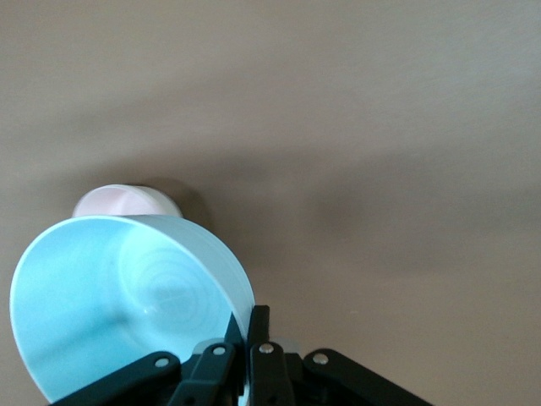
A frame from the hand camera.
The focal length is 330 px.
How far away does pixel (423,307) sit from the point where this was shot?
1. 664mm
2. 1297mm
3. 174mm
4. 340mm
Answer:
4
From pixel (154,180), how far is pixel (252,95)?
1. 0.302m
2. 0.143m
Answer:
2
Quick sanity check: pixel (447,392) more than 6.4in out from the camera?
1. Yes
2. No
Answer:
1
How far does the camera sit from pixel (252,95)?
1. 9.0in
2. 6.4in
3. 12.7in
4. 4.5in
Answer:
3
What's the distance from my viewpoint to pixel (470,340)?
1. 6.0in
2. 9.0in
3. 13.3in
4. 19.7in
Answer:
3
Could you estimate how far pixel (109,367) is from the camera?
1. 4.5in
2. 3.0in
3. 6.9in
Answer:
3
